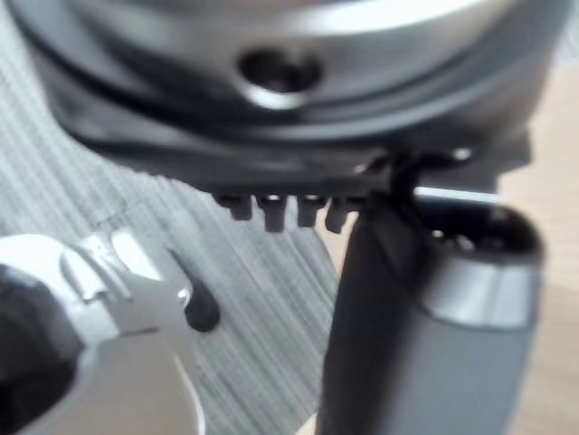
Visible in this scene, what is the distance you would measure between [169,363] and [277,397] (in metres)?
0.57

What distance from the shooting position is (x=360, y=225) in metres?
0.06

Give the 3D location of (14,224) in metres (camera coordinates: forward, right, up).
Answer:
(0.460, -0.498, 0.019)

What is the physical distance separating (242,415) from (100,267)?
2.061ft

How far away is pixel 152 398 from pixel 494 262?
0.12 metres

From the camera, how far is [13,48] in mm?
466

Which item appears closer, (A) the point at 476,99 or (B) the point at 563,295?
(A) the point at 476,99

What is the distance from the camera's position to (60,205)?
1.591 feet

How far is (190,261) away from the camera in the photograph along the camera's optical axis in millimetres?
556

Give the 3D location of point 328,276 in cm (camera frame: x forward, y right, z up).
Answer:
(66.1, 6.7, -10.4)

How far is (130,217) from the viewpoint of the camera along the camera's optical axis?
0.52 metres

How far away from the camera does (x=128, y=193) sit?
524mm

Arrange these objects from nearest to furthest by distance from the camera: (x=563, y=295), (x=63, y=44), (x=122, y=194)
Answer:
(x=63, y=44), (x=563, y=295), (x=122, y=194)

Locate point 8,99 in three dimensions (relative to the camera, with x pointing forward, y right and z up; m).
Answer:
(0.462, -0.523, 0.243)

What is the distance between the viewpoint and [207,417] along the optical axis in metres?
0.55

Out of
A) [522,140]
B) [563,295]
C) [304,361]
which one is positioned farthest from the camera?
[304,361]

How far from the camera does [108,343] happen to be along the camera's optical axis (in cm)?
6.2

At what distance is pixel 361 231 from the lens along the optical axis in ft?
0.19

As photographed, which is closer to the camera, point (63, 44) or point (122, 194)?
point (63, 44)

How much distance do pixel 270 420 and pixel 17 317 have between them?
2.186ft

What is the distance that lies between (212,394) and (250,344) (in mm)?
117

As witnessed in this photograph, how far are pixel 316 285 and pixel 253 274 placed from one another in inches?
6.05

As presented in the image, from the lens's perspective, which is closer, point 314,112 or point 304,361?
point 314,112
